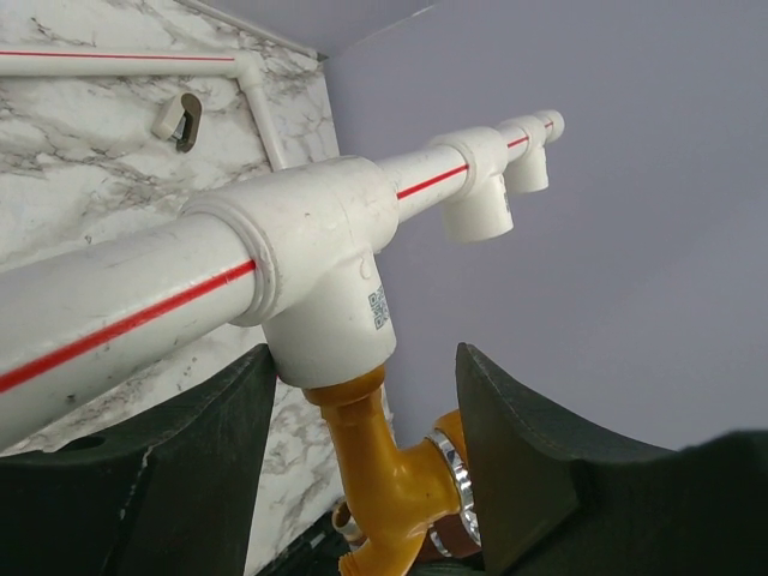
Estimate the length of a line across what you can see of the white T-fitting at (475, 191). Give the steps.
True span ≈ 5.6 cm
Edges: (465, 129), (484, 239)
Span in the image = √((484 - 465)² + (239 - 129)²) = 112 px
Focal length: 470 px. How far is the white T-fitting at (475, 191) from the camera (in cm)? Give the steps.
Depth = focal length · true span / span in the image = 470 · 5.6 / 112 = 23.5 cm
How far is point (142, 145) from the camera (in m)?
0.51
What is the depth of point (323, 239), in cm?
12.9
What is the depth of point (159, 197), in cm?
51.8
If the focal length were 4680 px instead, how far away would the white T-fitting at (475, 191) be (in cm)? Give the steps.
Depth = focal length · true span / span in the image = 4680 · 5.6 / 112 = 234.0 cm
